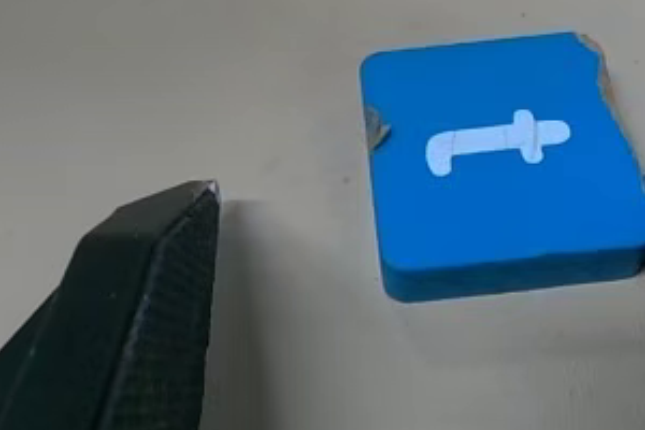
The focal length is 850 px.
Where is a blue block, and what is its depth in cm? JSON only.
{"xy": [508, 179], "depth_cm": 9.7}
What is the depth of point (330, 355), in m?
0.095
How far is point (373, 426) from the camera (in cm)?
9.0
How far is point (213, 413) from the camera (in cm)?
9.2
